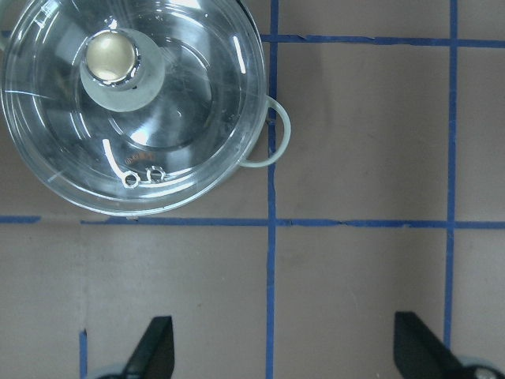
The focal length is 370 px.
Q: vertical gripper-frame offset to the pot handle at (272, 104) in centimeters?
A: 11.8 centimetres up
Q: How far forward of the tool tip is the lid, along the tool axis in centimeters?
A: 15.7 centimetres
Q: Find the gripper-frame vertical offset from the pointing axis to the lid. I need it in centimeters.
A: 11.6 centimetres up
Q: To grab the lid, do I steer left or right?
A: left
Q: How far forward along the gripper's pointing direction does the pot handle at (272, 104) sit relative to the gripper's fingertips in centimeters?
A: 21.8 centimetres
